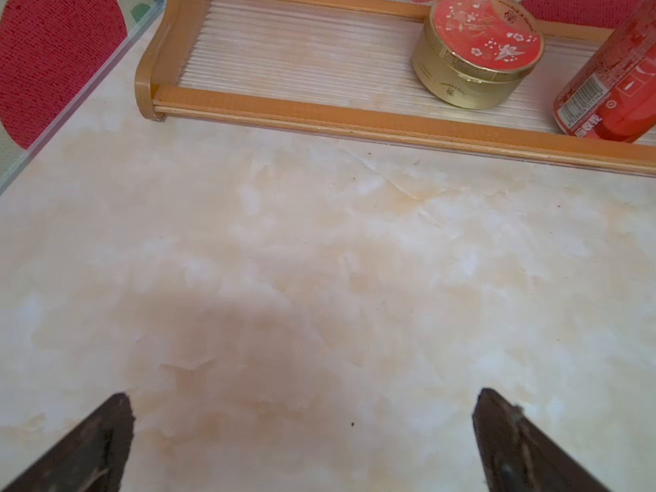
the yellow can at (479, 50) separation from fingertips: 0.284 m
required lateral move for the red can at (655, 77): right
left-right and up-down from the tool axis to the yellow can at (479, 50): 0.145 m right and 0.077 m up
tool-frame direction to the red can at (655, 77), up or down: up
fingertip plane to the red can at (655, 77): 0.170 m
